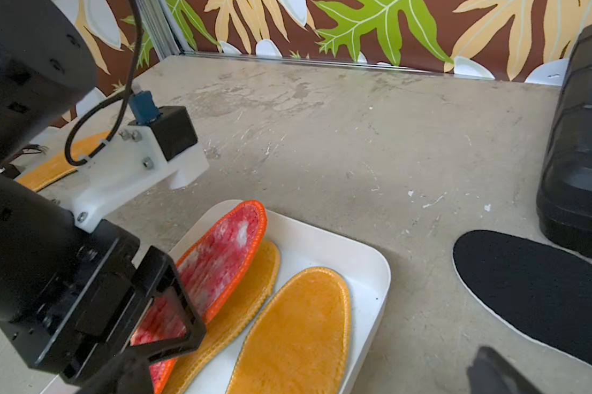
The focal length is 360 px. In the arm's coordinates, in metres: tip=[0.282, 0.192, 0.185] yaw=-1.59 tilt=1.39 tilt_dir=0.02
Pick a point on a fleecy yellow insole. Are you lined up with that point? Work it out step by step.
Fleecy yellow insole: pixel (289, 371)
Going straight down, the gripper lands: below the image
Offset right in the image ≈ -0.044 m
Offset up in the image ≈ 0.076 m
Image right, in the arm's axes = (cos(yaw), sin(yaw)) = (cos(-1.59), sin(-1.59)) = (-0.019, -1.000)
Image up, in the arm's axes = (-sin(yaw), cos(yaw)) = (1.000, -0.019)
Move = offset right × image right + offset up × image up = -0.044 × (-0.019, -1.000) + 0.076 × (1.000, -0.019) = (0.077, 0.043) m
New position = tip + move = (0.282, 0.192) + (0.077, 0.043) = (0.359, 0.235) m
Length of the move = √(0.077² + 0.043²) = 0.088 m
Lined up (within 0.02 m)? 0.088 ≥ 0.02, so no
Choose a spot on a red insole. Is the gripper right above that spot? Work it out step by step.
Red insole: pixel (214, 264)
Going straight down, the gripper lands: below the image
Offset right in the image ≈ -0.098 m
Offset up in the image ≈ 0.138 m
Image right, in the arm's axes = (cos(yaw), sin(yaw)) = (cos(-1.59), sin(-1.59)) = (-0.019, -1.000)
Image up, in the arm's axes = (-sin(yaw), cos(yaw)) = (1.000, -0.019)
Move = offset right × image right + offset up × image up = -0.098 × (-0.019, -1.000) + 0.138 × (1.000, -0.019) = (0.140, 0.095) m
New position = tip + move = (0.282, 0.192) + (0.140, 0.095) = (0.422, 0.287) m
Length of the move = √(0.140² + 0.095²) = 0.169 m
Lined up (within 0.02 m)? 0.169 ≥ 0.02, so no
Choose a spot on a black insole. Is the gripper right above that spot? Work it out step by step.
Black insole: pixel (560, 300)
Going straight down, the gripper lands: below the image
Offset right in the image ≈ 0.155 m
Offset up in the image ≈ 0.109 m
Image right, in the arm's axes = (cos(yaw), sin(yaw)) = (cos(-1.59), sin(-1.59)) = (-0.019, -1.000)
Image up, in the arm's axes = (-sin(yaw), cos(yaw)) = (1.000, -0.019)
Move = offset right × image right + offset up × image up = 0.155 × (-0.019, -1.000) + 0.109 × (1.000, -0.019) = (0.106, -0.157) m
New position = tip + move = (0.282, 0.192) + (0.106, -0.157) = (0.388, 0.035) m
Length of the move = √(0.106² + (-0.157)²) = 0.189 m
Lined up (within 0.02 m)? 0.189 ≥ 0.02, so no
